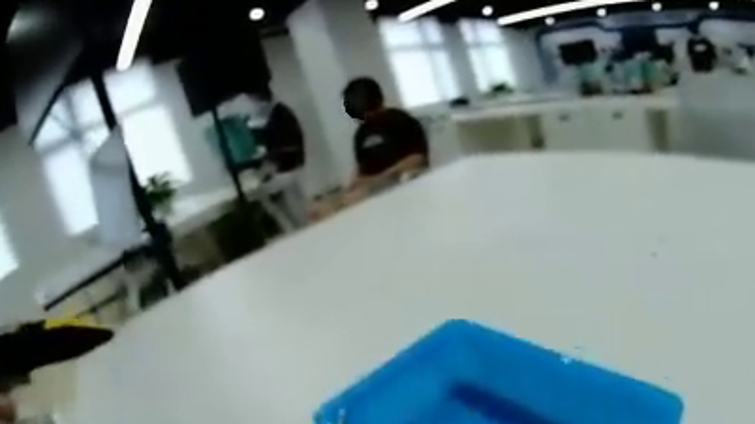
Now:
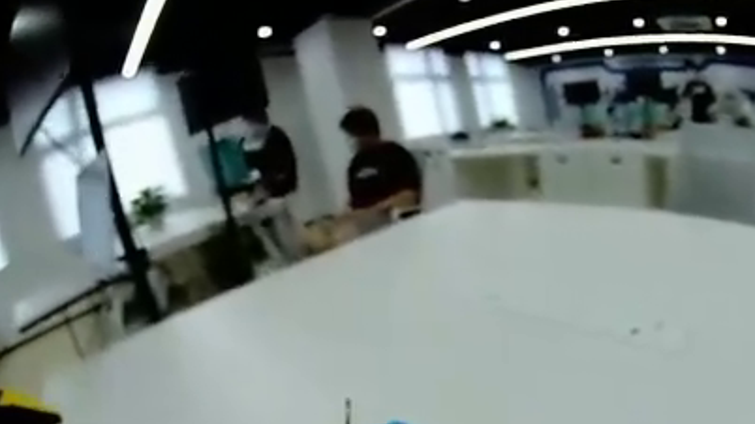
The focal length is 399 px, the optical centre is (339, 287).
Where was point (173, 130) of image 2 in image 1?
[175, 117]
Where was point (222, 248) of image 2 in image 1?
[234, 225]
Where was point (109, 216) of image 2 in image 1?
[128, 194]
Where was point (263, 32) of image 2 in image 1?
[256, 15]
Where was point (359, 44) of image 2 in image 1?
[352, 19]
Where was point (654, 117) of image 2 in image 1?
[652, 73]
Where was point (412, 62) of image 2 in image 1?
[406, 33]
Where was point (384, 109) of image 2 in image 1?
[384, 78]
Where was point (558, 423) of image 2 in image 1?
[594, 325]
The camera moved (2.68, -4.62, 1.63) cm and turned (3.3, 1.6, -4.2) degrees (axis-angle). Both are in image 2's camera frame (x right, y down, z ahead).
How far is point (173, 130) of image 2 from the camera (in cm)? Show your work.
In image 1: (175, 117)
Lens distortion: too large to triangulate
Depth by eye ≈ 366.2 cm
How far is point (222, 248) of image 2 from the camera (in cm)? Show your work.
In image 1: (234, 225)
Lens distortion: small
Without the rotation = (234, 225) rotated by (-3.3, -1.6, 4.2) degrees = (227, 240)
Parallax in y = 240 − 248 = -8 px, too small to triangulate
Depth by eye ≈ 268.9 cm
